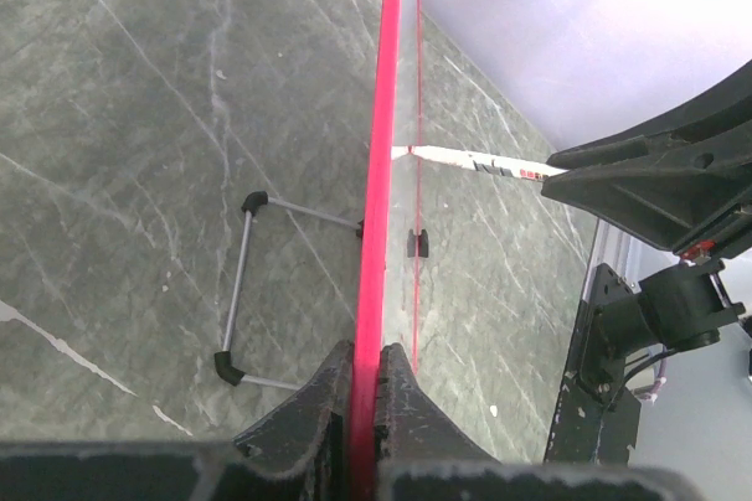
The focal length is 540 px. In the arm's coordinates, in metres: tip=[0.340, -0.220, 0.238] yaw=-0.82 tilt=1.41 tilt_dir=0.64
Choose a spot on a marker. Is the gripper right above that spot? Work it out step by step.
Marker: at (477, 161)
Spot straight below the gripper: (164, 465)
Offset right in the picture ≈ 0.093 m
Offset up in the picture ≈ 0.148 m
Picture right, in the arm's axes = (cos(yaw), sin(yaw)) = (cos(-0.82), sin(-0.82)) = (0.682, -0.731)
Picture up, in the arm's axes = (-sin(yaw), cos(yaw)) = (0.731, 0.682)
Move = offset right * picture right + offset up * picture up = 0.093 * (0.682, -0.731) + 0.148 * (0.731, 0.682) = (0.172, 0.033) m
New position = tip + move = (0.340, -0.220) + (0.172, 0.033) = (0.512, -0.187) m
Distance to move = sqrt(0.172^2 + 0.033^2) = 0.175 m
Lined up (within 0.02 m)? 0.175 >= 0.02, so no
